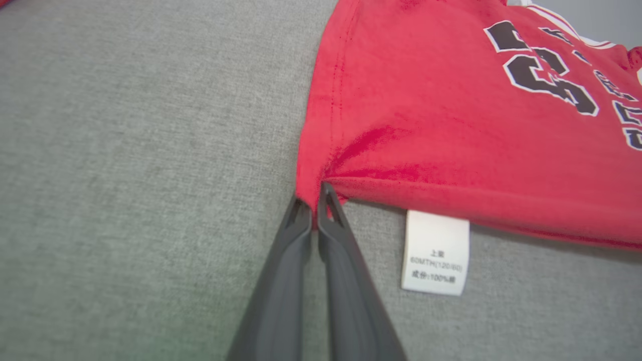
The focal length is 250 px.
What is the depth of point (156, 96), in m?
0.118
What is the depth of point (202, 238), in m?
0.091
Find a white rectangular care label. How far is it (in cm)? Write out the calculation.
Pixel: (435, 252)
Edge pixels: (432, 293), (440, 215)
Size in the image = √((440 - 432)² + (293 - 215)²) = 78 px
True size ≈ 3.2 cm
Depth = focal length × true size / size in the image = 250 × 3.2 / 78 = 10.3 cm
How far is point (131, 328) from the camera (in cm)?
7.5
